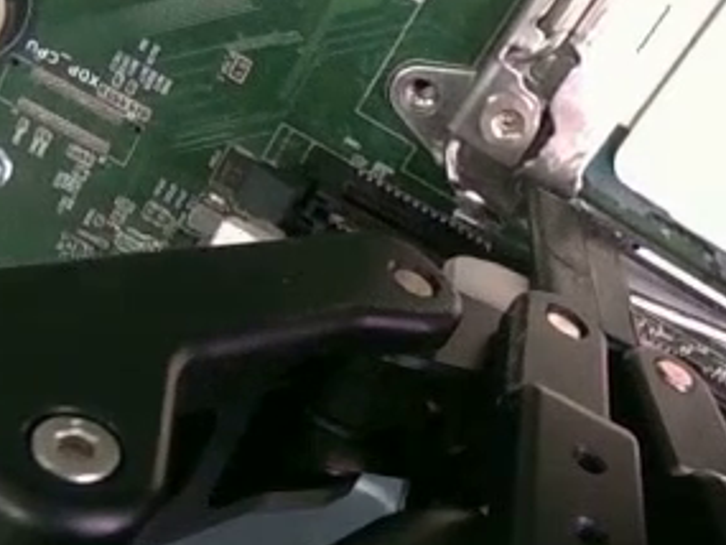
Prompt: Say the depth of the surface at (123, 375). Use m.
Response: 0.081

Prompt: Say the depth of the surface at (691, 194). Use m.
Response: 0.152

Prompt: Say the depth of the surface at (194, 184). Use m.
Response: 0.169

Prompt: Say the depth of the surface at (546, 436). Use m.
Response: 0.091

Prompt: Say the depth of the surface at (650, 477). Use m.
Response: 0.103

Prompt: Say the depth of the surface at (717, 334). Use m.
Response: 0.168

